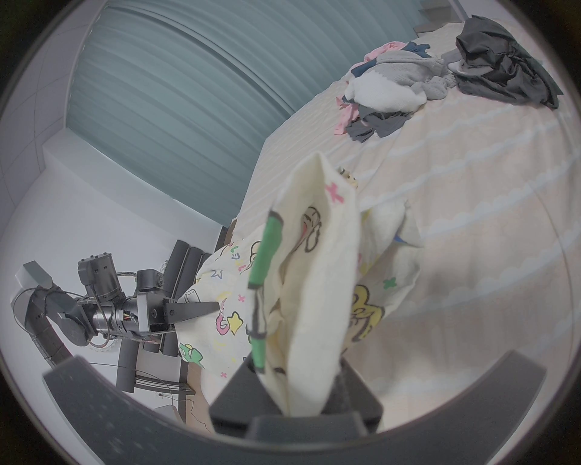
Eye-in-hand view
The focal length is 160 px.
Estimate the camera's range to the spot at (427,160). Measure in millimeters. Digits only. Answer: 171
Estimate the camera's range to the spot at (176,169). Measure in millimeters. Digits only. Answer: 1388
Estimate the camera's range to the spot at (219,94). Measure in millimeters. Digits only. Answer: 930
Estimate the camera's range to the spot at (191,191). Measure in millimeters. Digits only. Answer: 1631
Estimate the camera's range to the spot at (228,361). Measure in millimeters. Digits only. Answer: 139
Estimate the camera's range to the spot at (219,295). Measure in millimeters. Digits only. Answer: 187
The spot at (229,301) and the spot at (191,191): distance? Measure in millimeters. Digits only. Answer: 1928
